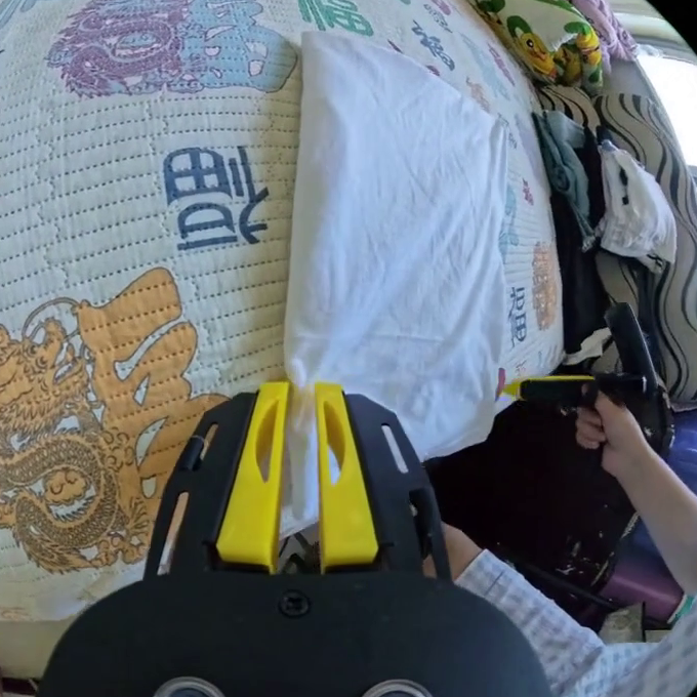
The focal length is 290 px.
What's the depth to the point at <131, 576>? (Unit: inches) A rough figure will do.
4 inches.
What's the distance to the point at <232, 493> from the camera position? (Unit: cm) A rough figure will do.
7 centimeters.
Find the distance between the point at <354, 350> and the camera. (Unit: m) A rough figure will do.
0.20 meters.
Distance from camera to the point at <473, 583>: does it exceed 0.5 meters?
No.
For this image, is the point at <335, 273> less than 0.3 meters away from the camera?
Yes.
